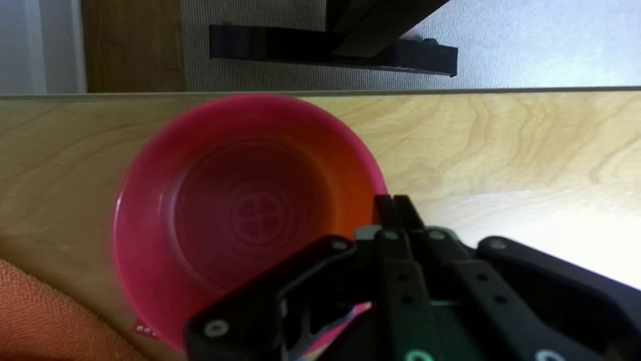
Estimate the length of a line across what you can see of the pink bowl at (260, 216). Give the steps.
Physical span ≈ 11.2 cm
Edge pixels: (118, 274), (344, 124)
Span in pixels = √((344 - 118)² + (274 - 124)²) = 271 px
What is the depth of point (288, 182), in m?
0.191
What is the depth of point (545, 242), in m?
0.257
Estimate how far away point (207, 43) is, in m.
0.916
